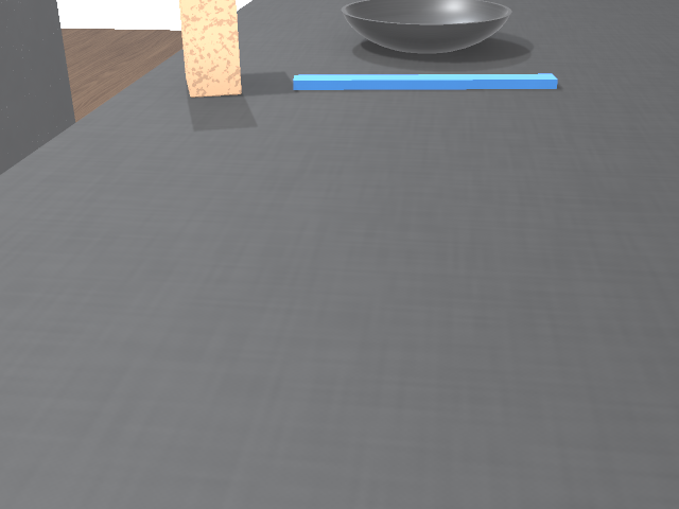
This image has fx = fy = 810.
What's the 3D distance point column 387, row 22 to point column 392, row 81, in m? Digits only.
0.087
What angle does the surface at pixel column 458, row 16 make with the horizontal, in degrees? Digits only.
44
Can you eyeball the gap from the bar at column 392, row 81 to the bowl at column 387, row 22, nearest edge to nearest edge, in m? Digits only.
0.063
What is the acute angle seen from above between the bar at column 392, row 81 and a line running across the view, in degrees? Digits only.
0
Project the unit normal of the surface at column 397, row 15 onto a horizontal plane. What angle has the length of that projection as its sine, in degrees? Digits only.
44
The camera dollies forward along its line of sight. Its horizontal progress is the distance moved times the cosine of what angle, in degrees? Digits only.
26
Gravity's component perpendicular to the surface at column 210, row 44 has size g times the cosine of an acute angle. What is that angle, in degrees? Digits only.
90
